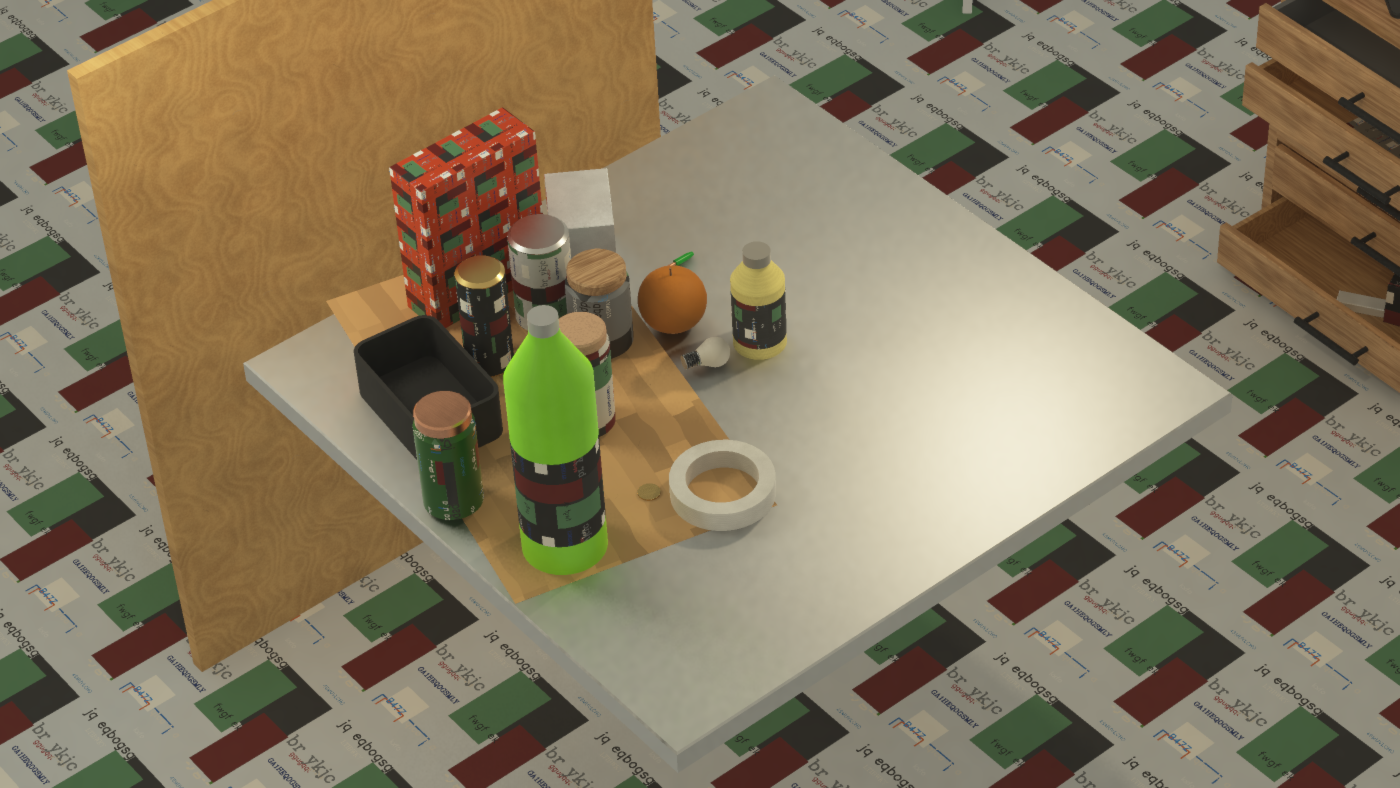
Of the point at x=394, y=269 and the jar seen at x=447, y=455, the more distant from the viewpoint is the point at x=394, y=269.
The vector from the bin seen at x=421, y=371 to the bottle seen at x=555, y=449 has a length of 0.39 meters.
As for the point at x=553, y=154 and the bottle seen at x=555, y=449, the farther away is the point at x=553, y=154.
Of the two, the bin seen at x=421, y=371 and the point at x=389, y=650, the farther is the point at x=389, y=650.
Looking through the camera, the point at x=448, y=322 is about 3.65 meters away.
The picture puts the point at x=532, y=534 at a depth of 3.35 meters.
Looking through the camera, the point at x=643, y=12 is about 4.14 meters away.
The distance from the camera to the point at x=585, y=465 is 3.29 meters.
